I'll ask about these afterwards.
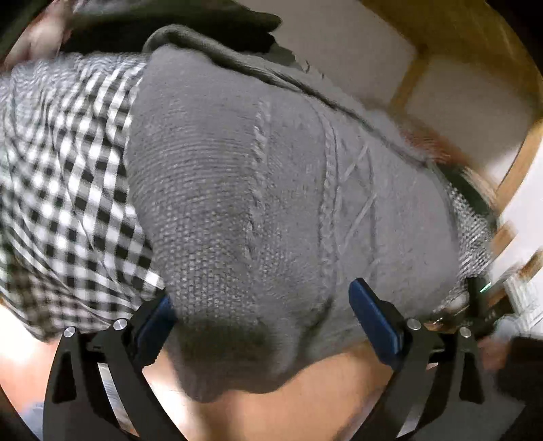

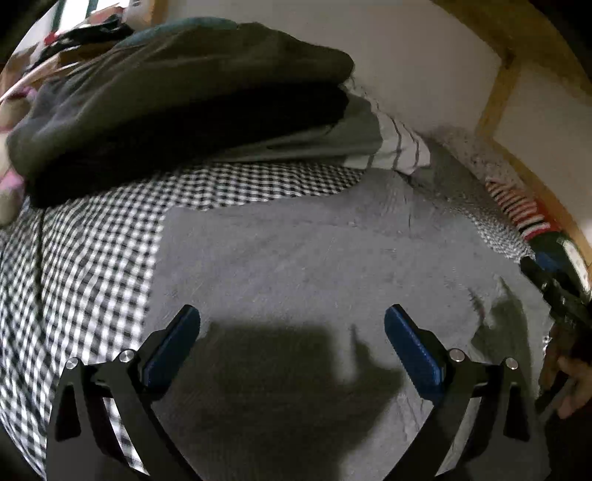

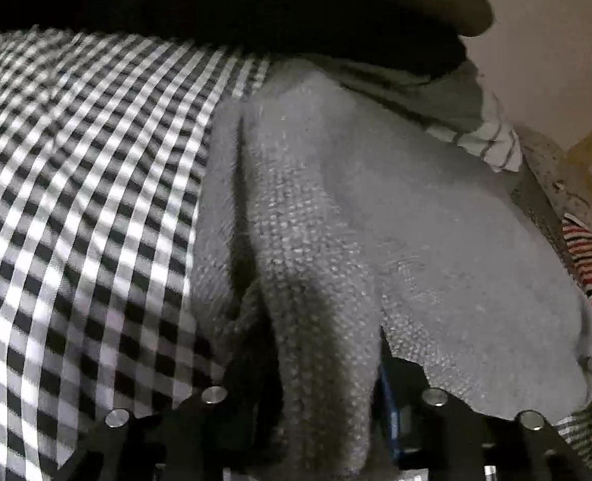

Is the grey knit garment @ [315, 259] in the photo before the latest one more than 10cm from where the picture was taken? Yep.
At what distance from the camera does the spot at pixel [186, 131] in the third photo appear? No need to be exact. 18cm.
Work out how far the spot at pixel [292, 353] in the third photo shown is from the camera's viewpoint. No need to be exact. 8cm.
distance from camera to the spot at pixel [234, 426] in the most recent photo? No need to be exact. 7cm.
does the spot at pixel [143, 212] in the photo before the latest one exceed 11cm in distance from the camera Yep.
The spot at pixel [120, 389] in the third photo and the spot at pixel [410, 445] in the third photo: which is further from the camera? The spot at pixel [120, 389] in the third photo.
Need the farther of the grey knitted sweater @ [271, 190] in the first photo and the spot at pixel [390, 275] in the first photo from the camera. The spot at pixel [390, 275] in the first photo.
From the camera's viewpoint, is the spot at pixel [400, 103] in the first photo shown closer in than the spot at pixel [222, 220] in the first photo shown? Nope.
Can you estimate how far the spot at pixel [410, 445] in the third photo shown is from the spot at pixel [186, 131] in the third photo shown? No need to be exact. 19cm.
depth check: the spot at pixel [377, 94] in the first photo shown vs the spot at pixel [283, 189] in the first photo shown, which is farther The spot at pixel [377, 94] in the first photo shown.
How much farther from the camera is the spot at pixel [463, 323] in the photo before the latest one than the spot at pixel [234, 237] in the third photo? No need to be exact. 8cm.
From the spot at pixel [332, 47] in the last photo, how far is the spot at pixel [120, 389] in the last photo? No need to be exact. 34cm.
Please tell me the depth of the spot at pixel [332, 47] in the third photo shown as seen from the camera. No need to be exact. 30cm.
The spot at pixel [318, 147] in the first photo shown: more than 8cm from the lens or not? Yep.
